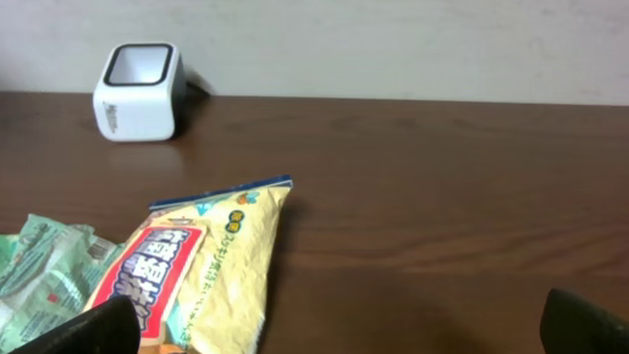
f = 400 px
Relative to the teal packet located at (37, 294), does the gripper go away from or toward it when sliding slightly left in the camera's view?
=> Toward.
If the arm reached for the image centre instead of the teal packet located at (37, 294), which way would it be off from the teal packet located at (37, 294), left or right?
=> Right.
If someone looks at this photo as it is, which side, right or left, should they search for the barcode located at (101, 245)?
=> Left.
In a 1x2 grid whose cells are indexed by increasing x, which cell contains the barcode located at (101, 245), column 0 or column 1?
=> Column 0.
